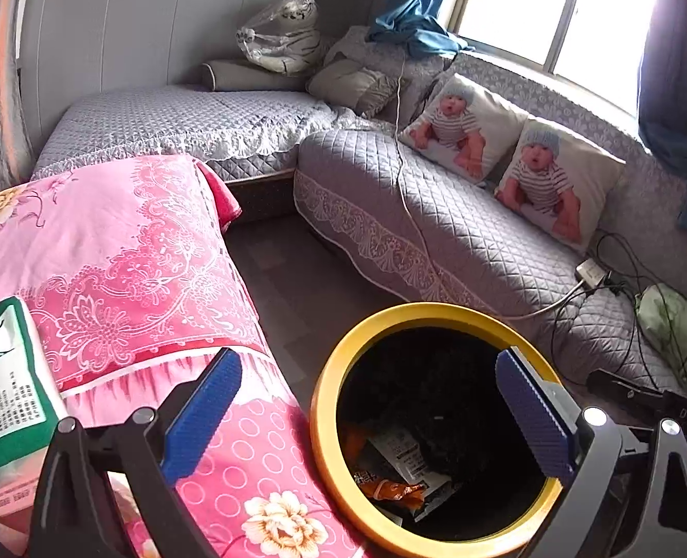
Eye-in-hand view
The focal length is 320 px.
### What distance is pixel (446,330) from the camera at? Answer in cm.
Depth: 34cm.

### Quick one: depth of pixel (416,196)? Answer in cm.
Somewhere near 77cm.

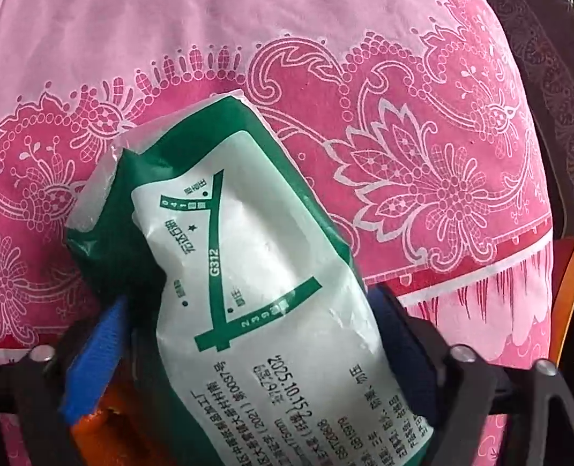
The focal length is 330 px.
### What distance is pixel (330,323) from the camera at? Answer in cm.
Depth: 9cm.

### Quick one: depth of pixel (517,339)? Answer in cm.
Somewhere near 14cm.

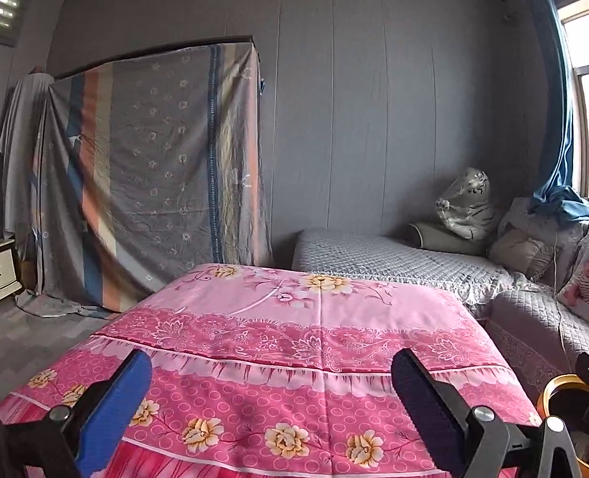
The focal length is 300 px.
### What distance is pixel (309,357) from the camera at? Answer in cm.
Depth: 42cm.

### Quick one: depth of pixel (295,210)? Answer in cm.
Somewhere near 209cm.

